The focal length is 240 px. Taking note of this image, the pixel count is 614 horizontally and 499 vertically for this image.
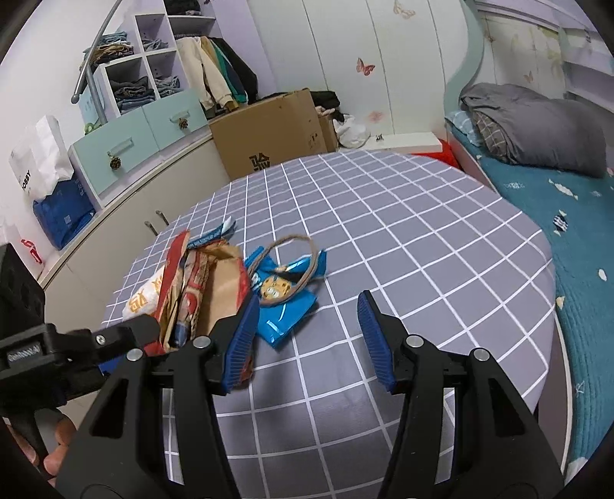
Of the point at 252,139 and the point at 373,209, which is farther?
the point at 252,139

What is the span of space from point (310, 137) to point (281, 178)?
71.3 centimetres

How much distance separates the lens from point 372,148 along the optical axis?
4.253 ft

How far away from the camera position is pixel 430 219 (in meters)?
0.222

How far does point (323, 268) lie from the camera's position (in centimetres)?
19.8

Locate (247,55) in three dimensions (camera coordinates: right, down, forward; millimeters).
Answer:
(-408, -1227, 1221)

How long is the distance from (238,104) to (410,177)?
1195 millimetres

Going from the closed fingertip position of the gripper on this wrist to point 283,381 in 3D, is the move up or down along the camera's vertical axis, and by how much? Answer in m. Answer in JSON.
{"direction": "down", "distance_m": 0.061}

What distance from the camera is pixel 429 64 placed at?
1042 millimetres

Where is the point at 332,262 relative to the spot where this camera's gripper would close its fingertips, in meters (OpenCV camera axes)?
(0.022, -0.013, 0.087)

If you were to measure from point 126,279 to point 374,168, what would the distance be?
1.457 feet

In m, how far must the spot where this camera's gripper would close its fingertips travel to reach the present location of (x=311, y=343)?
0.048

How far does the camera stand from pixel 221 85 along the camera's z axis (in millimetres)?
1023

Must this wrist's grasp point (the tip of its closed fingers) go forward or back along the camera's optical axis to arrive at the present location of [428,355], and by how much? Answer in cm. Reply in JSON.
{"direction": "back", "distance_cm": 6.2}

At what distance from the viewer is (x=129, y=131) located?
69.8 centimetres

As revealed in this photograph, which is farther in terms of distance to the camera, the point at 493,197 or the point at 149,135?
the point at 149,135

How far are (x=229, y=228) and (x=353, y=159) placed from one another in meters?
0.241

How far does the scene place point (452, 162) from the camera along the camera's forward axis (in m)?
1.120

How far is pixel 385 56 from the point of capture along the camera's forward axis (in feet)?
3.623

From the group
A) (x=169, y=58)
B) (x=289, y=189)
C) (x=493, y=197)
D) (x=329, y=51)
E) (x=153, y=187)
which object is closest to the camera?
(x=493, y=197)

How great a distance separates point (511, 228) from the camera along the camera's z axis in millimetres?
171

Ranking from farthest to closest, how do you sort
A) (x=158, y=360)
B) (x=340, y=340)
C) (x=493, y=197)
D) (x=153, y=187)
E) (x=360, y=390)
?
1. (x=153, y=187)
2. (x=493, y=197)
3. (x=340, y=340)
4. (x=360, y=390)
5. (x=158, y=360)

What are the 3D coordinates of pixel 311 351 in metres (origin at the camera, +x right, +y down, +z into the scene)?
(0.003, 0.080, 0.152)

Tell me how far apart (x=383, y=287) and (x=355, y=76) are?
1543mm

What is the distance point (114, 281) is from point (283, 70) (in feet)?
5.085

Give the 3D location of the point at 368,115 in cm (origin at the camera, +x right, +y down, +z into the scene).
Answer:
(40.7, -81.9, 141.0)

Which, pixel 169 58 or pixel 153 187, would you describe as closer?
pixel 153 187
